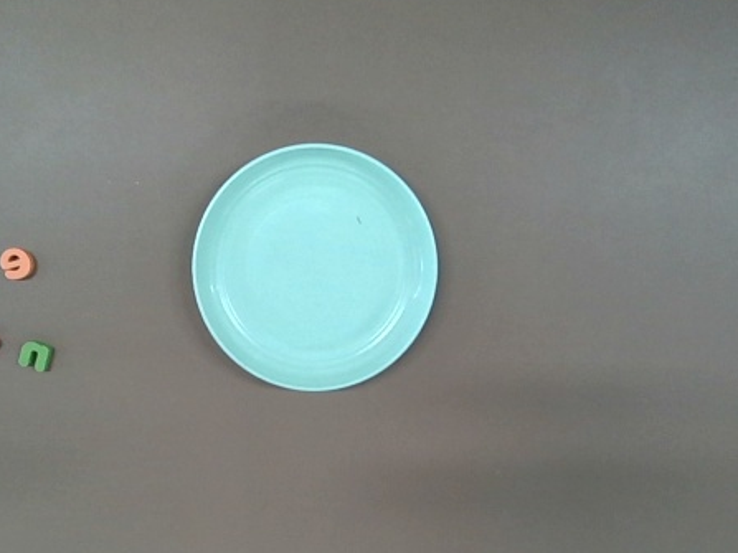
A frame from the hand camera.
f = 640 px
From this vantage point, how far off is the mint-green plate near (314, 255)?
That's 53.6cm.
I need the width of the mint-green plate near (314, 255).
19.7cm, roughly.
